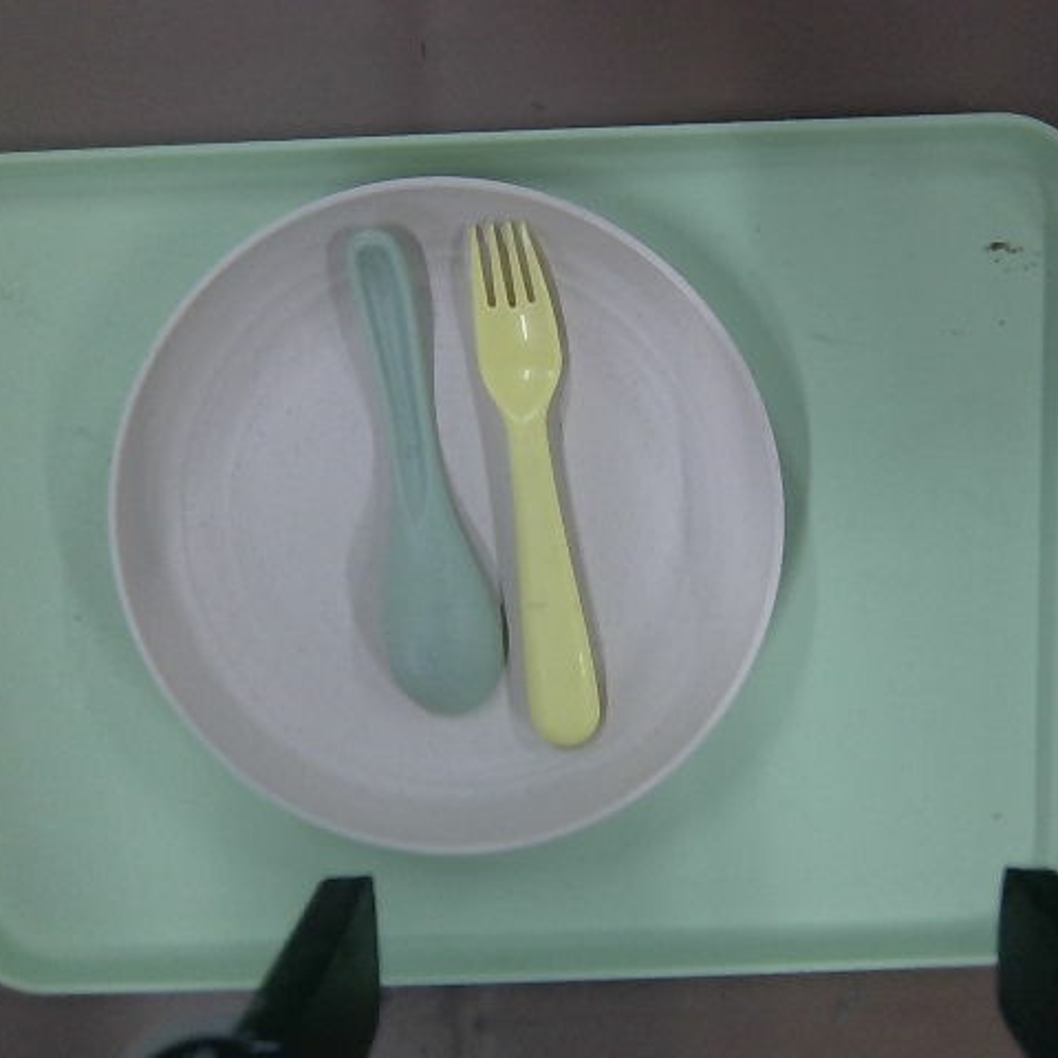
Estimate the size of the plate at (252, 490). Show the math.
Actual size: about 20.1 cm
Edge pixels: (446, 179), (446, 851)
Size in the image = 851 - 179 = 672 px
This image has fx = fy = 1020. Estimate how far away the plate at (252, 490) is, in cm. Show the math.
Depth = focal length * actual size / size in the image = 1020 * 20.1 / 672 = 30.5 cm
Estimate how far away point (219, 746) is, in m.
0.31
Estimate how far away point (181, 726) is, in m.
0.33
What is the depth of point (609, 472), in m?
0.32
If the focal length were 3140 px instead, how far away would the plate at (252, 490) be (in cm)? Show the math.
Depth = focal length * actual size / size in the image = 3140 * 20.1 / 672 = 93.9 cm
